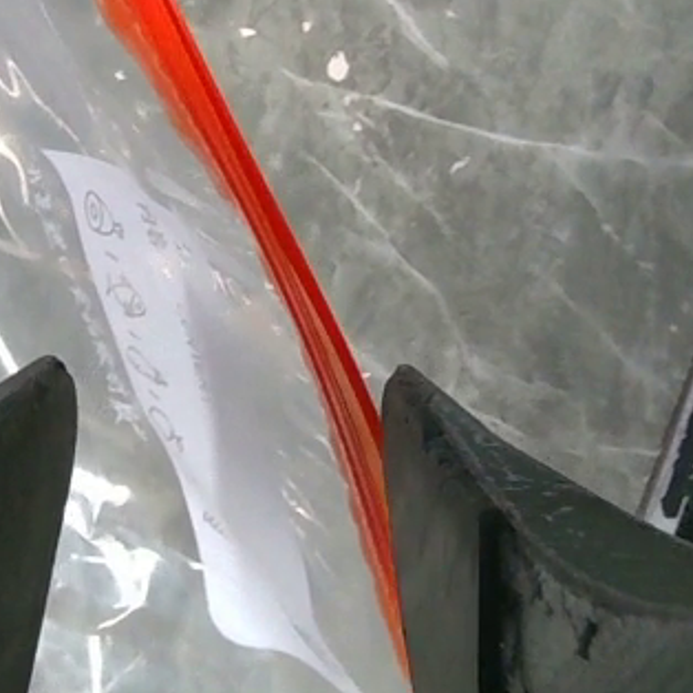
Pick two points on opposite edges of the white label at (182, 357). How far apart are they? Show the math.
True size ≈ 15.3 cm
Endpoints: (113, 166), (290, 654)
Size in the image = √((290 − 113)² + (654 − 166)²) = 519 px
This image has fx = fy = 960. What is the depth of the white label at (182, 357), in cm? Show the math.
Distance from the camera = focal length × true size / size in the image = 960 × 15.3 / 519 = 28.3 cm
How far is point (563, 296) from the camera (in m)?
0.289
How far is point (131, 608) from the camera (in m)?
0.279
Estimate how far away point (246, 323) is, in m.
0.282
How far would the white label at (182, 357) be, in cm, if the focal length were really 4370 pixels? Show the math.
Distance from the camera = focal length × true size / size in the image = 4370 × 15.3 / 519 = 128.8 cm
